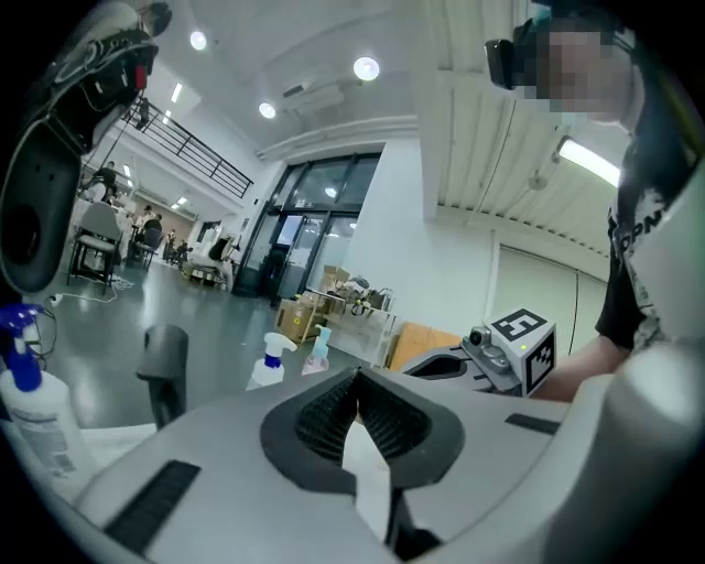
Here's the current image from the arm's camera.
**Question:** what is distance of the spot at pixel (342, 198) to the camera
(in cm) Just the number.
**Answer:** 362

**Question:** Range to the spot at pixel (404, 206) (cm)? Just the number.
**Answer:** 264

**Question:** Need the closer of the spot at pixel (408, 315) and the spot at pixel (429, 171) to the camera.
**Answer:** spot at pixel (429, 171)

